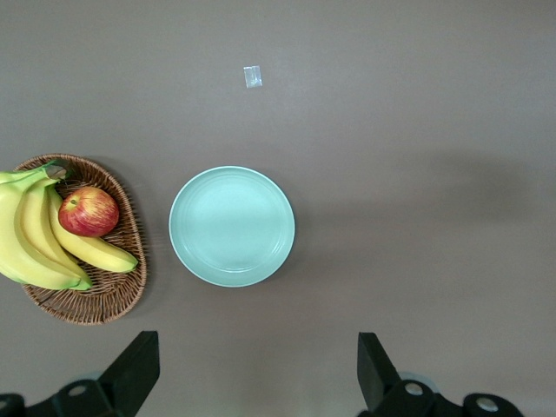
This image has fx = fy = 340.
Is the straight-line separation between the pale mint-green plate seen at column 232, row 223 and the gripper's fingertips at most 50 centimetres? yep
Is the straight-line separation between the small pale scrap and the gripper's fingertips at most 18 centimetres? nope
